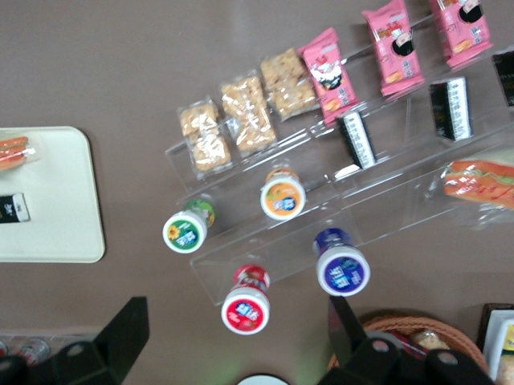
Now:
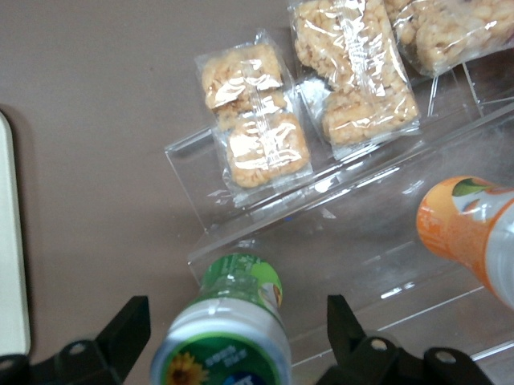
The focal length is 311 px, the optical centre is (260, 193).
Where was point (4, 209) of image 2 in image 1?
[87, 181]
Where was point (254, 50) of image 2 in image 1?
[203, 106]
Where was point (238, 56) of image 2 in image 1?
[196, 109]
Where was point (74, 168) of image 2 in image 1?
[120, 159]
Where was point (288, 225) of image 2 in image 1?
[228, 187]
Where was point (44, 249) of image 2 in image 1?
[108, 200]
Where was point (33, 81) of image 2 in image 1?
[97, 116]
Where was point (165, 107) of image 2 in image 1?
[165, 128]
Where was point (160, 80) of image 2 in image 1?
[161, 115]
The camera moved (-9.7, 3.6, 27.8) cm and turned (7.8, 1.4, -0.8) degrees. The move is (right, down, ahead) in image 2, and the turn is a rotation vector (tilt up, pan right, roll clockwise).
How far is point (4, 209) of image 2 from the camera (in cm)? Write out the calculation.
In image 1: (87, 181)
Lens distortion: small
Without the rotation = (87, 181) rotated by (-7.8, -1.4, 0.8) degrees = (76, 221)
Parallax in x = 76 - 4 = 72 px
Pixels from centre = 76 - 260 = -184 px
Depth = (focal length · move right - pixels from centre · move ahead) / parallax = (311 · (-9.7) - (-184) · 27.8) / 72 = (-3016.7 - (-5115.2)) / 72 = 2098.5 / 72 = 29.1 cm
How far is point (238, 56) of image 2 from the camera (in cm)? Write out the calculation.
In image 1: (196, 109)
Lens distortion: small
Without the rotation = (196, 109) rotated by (-7.8, -1.4, 0.8) degrees = (191, 152)
Parallax in y = 152 - 56 = 96 px
Pixels from centre = 152 - 193 = -41 px
Depth = (focal length · move down - pixels from centre · move ahead) / parallax = (311 · 3.6 - (-41) · 27.8) / 96 = (1119.6 - (-1139.8)) / 96 = 2259.4 / 96 = 23.5 cm
